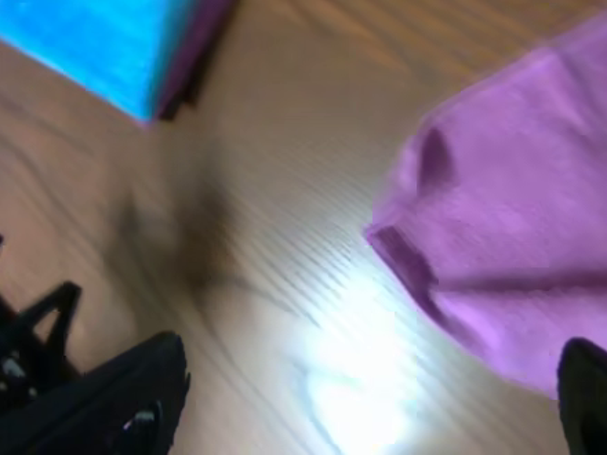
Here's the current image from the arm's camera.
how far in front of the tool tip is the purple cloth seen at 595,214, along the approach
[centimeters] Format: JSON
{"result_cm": 14.8}

